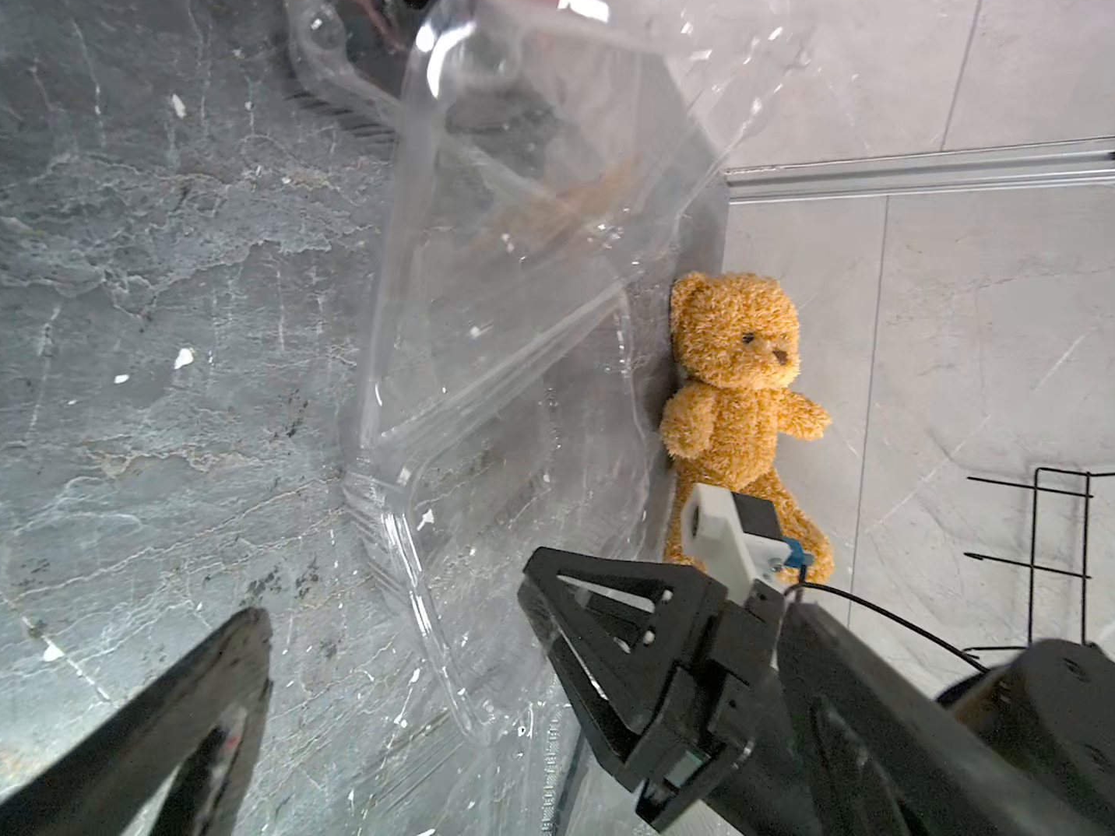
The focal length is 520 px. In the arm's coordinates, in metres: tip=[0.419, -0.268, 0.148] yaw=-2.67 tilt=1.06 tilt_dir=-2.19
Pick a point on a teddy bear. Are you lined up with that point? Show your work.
Teddy bear: pixel (736, 328)
Where the gripper would land if lowered vertically: (186, 512)
Offset right in the image ≈ 0.441 m
Offset up in the image ≈ 0.048 m
Image right, in the arm's axes = (cos(yaw), sin(yaw)) = (cos(-2.67), sin(-2.67)) = (-0.891, -0.454)
Image up, in the arm's axes = (-sin(yaw), cos(yaw)) = (0.454, -0.891)
Move = offset right × image right + offset up × image up = 0.441 × (-0.891, -0.454) + 0.048 × (0.454, -0.891) = (-0.371, -0.243) m
Goal = tip + move = (0.419, -0.268) + (-0.371, -0.243) = (0.048, -0.511) m
Length of the move = √((-0.371)² + (-0.243)²) = 0.443 m
Lined up (within 0.02 m)? 0.443 ≥ 0.02, so no
